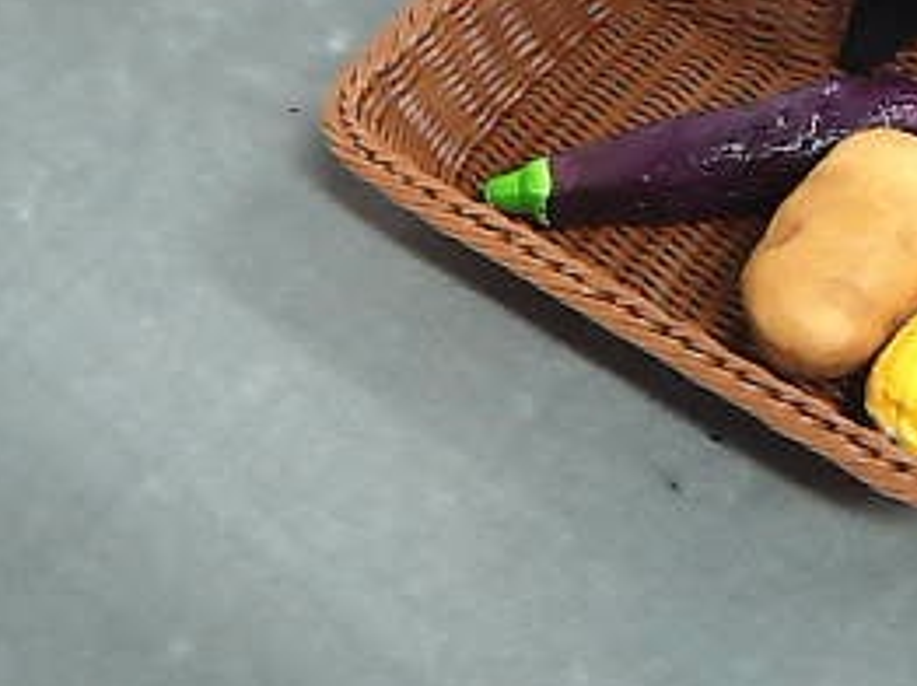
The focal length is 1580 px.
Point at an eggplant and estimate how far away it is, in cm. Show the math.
Position in the image: (726, 159)
Edge pixels: (706, 113), (731, 211)
Size in the image = √((731 - 706)² + (211 - 113)²) = 101 px
Actual size ≈ 3.7 cm
Distance = focal length · actual size / size in the image = 1580 · 3.7 / 101 = 57.9 cm
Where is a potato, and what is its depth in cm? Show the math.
Position in the image: (859, 246)
Edge pixels: (791, 197), (912, 309)
Size in the image = √((912 - 791)² + (309 - 197)²) = 165 px
Actual size ≈ 5.5 cm
Distance = focal length · actual size / size in the image = 1580 · 5.5 / 165 = 52.7 cm
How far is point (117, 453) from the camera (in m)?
0.61
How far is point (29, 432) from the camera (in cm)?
62.3
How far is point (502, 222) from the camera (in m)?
0.56
